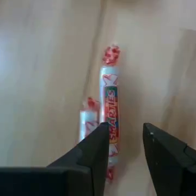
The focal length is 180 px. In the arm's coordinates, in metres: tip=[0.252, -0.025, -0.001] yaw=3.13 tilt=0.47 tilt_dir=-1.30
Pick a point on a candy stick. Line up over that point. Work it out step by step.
Candy stick: at (110, 117)
Spot straight below the gripper: (127, 129)
Gap right in the picture ≈ -0.011 m
Gap up in the picture ≈ 0.008 m
Picture right, in the arm's axes = (cos(yaw), sin(yaw)) = (cos(3.13), sin(3.13)) = (-1.000, 0.012)
Picture up, in the arm's axes = (-sin(yaw), cos(yaw)) = (-0.012, -1.000)
Move = gap right × picture right + gap up × picture up = -0.011 × (-1.000, 0.012) + 0.008 × (-0.012, -1.000) = (0.011, -0.008) m
New position = tip + move = (0.252, -0.025) + (0.011, -0.008) = (0.263, -0.033) m
Length of the move = √(0.011² + (-0.008)²) = 0.014 m
Lined up before the move (within 0.02 m)? 0.014 < 0.02, so yes
